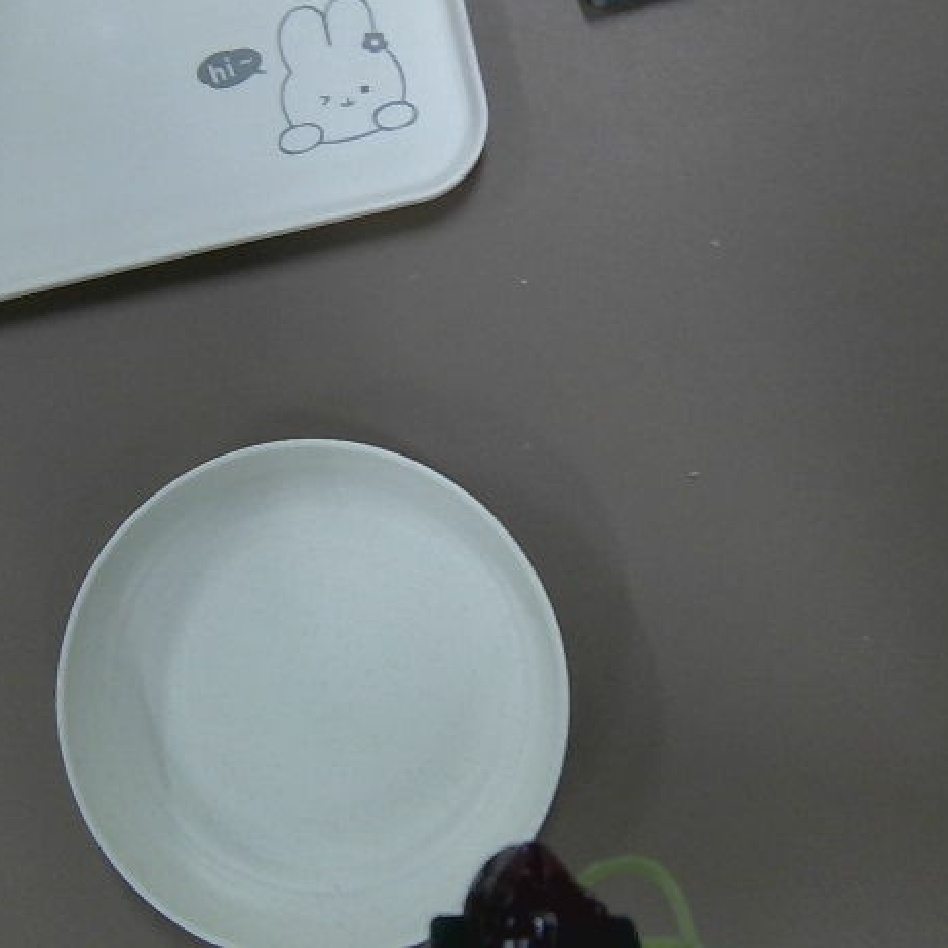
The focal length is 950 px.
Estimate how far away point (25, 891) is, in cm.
38.9
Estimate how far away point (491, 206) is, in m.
0.393
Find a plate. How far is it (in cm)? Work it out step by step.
Pixel: (312, 700)
Endpoints: (58, 693), (567, 693)
Size in pixels = 567 − 58 = 509 px
Real size ≈ 19.7 cm
Depth = focal length × real size ÷ size in pixels = 950 × 19.7 ÷ 509 = 36.8 cm
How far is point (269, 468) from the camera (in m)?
0.374
